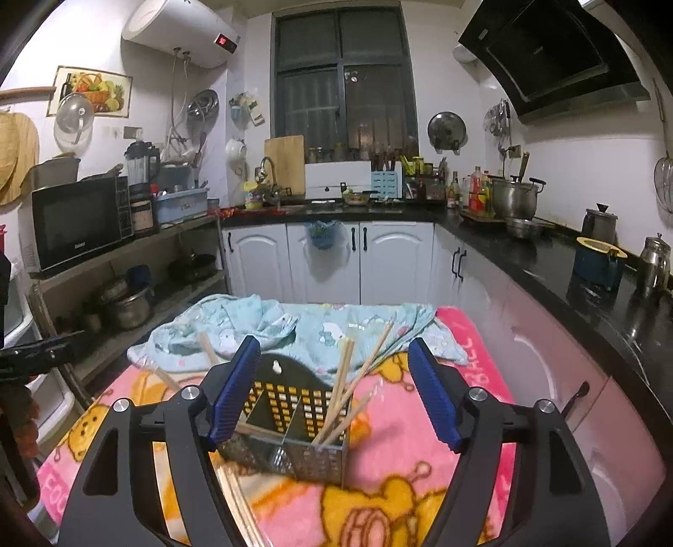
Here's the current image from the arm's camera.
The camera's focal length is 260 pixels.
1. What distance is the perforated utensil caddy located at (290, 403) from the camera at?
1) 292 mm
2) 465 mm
1) 292 mm
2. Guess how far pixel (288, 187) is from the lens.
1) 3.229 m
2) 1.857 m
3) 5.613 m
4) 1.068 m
2) 1.857 m
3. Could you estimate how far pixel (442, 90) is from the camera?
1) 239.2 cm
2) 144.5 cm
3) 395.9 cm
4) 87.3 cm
2) 144.5 cm
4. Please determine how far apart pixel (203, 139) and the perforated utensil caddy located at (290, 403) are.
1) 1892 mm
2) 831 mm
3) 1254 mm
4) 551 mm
1) 1892 mm
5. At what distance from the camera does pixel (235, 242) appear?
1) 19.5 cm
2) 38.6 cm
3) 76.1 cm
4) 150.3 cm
4) 150.3 cm
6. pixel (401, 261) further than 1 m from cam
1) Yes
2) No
1) Yes
